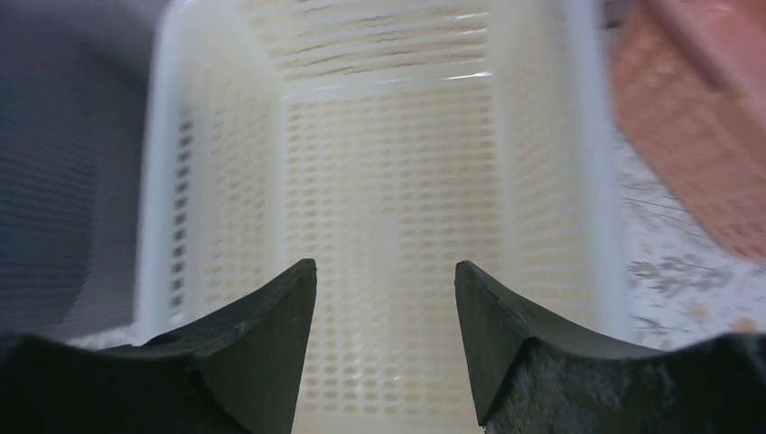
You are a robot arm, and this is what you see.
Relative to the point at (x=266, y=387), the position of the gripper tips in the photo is higher.
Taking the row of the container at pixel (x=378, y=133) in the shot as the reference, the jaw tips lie below it.
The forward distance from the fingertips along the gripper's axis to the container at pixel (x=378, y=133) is 184 millimetres.
